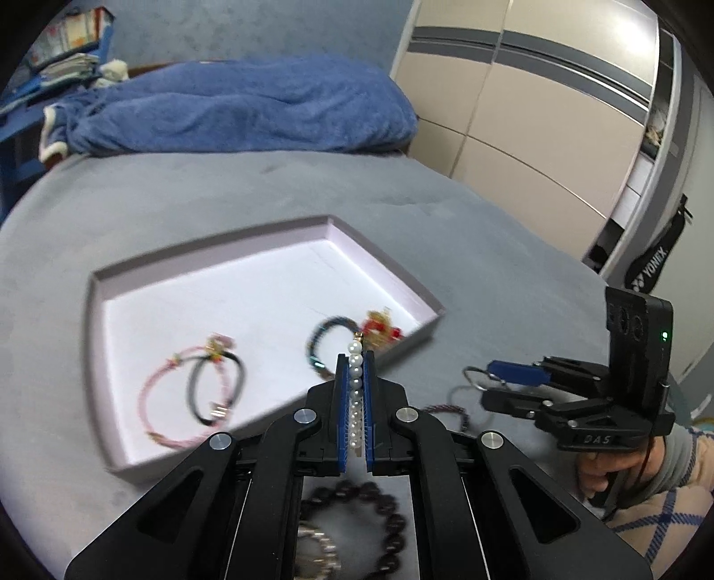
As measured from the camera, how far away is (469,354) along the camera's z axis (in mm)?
261

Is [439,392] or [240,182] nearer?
[439,392]

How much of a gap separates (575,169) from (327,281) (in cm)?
128.2

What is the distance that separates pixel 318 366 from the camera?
206 millimetres

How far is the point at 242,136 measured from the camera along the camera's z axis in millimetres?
705

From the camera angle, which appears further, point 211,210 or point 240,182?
point 240,182

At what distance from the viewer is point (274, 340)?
0.713 ft

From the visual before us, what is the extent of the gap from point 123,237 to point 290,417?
367 millimetres

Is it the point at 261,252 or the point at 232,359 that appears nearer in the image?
the point at 232,359

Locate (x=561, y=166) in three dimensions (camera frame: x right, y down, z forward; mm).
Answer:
(941, -593, 902)

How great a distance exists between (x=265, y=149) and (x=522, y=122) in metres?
1.20

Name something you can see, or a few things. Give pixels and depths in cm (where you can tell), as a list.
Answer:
- dark beaded bracelet [317,336]
- pink bracelet [154,393]
- pearl hair clip [355,383]: 10.6 cm
- shallow grey box [213,259]: 26.0 cm
- black hair tie [196,393]

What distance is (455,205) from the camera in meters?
0.66

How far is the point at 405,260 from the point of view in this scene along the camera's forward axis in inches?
14.60

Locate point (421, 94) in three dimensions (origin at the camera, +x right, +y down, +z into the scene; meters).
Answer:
(0.422, -1.330, 1.431)

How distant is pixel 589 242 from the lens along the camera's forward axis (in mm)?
889

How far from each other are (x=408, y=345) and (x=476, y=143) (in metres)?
1.48

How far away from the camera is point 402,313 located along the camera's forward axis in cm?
28.1
